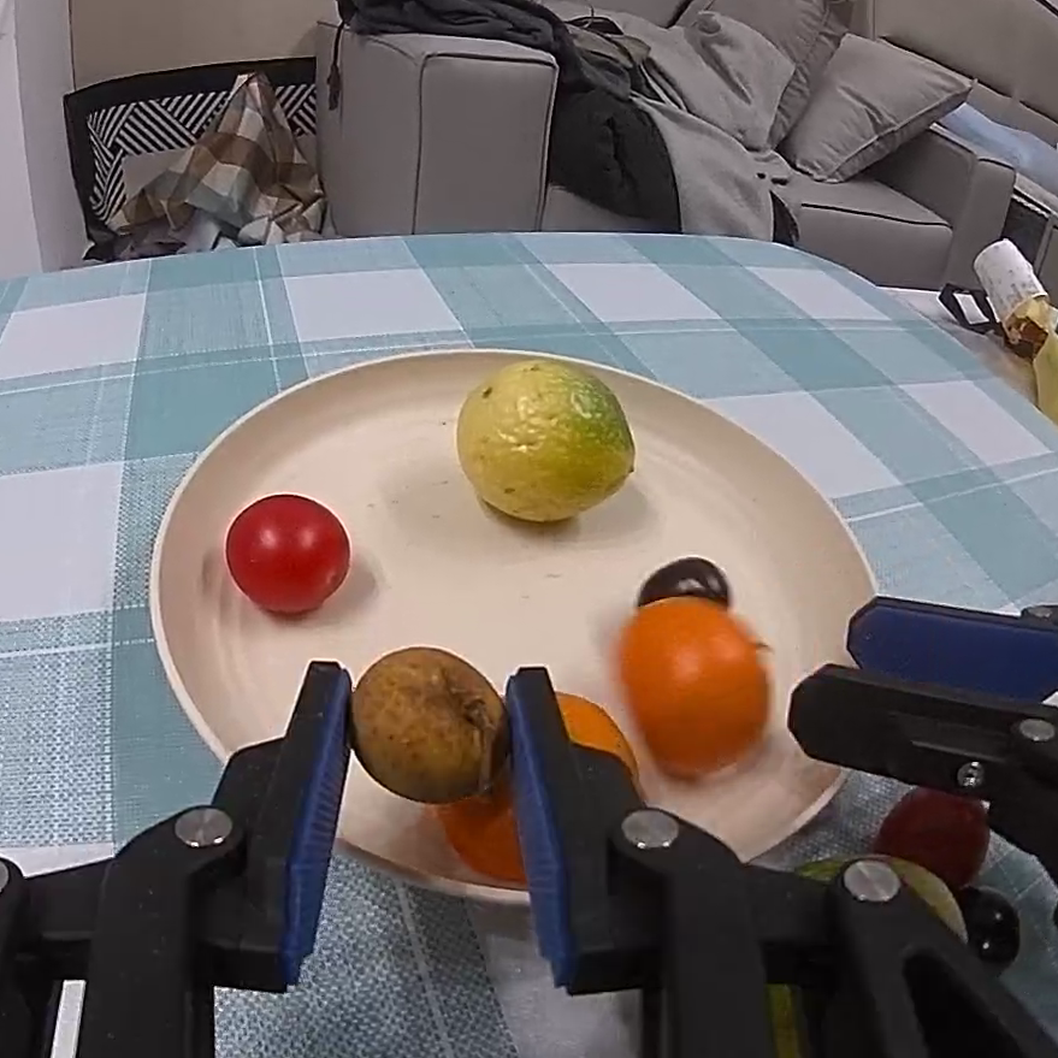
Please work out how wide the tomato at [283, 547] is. 1.2 inches
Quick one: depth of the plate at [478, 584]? 8.2 inches
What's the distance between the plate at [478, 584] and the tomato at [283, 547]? 2.3 inches
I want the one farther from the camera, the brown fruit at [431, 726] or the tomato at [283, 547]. The tomato
